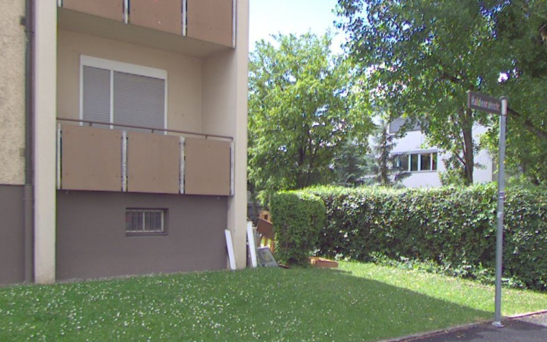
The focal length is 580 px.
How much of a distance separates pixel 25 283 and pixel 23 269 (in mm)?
326

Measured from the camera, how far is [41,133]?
8900mm

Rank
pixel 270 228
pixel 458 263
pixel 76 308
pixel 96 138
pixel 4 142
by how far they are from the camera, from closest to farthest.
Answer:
1. pixel 76 308
2. pixel 4 142
3. pixel 96 138
4. pixel 458 263
5. pixel 270 228

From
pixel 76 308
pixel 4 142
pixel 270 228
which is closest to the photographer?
pixel 76 308

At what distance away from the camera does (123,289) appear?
25.3 ft

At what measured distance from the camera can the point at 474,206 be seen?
12.0 m

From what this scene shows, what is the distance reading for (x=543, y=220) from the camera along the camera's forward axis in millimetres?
11000

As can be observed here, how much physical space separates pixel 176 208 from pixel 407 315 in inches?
188

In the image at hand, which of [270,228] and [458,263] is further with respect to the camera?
[270,228]

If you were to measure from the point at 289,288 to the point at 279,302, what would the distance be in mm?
1029

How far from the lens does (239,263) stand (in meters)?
11.2

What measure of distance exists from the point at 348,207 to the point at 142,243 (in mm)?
6333

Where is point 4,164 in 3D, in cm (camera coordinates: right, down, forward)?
(-409, -9, 874)

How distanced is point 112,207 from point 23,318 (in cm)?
385

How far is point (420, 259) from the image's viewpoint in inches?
500

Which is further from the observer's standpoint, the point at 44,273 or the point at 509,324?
the point at 44,273

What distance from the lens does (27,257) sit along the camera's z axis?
8738mm

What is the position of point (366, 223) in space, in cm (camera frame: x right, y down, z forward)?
(231, 128, 1457)

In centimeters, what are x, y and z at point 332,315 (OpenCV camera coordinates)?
(75, 175, 725)

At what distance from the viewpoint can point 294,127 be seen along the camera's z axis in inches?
1261

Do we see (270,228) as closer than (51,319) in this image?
No

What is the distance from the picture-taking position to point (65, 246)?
9.21 metres

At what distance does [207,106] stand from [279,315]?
19.9ft
